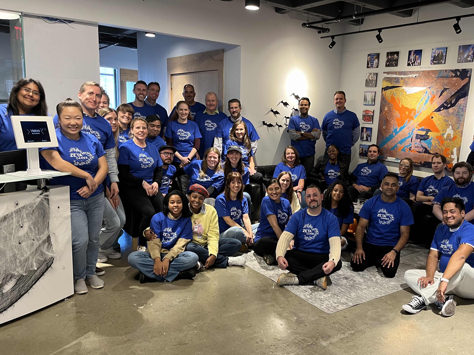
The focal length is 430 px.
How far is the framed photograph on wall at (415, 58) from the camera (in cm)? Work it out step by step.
Opposite edges: (414, 49), (414, 66)
Actual span ≈ 24.4 cm
Span in pixels = 66 - 49 = 17 px
Distance from the camera = focal length * actual span / span in pixels = 430 * 24.4 / 17 = 617.2 cm
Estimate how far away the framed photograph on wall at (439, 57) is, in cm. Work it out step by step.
Opposite edges: (438, 47), (438, 64)
Actual span ≈ 24.5 cm
Span in pixels = 64 - 47 = 17 px
Distance from the camera = focal length * actual span / span in pixels = 430 * 24.5 / 17 = 619.7 cm
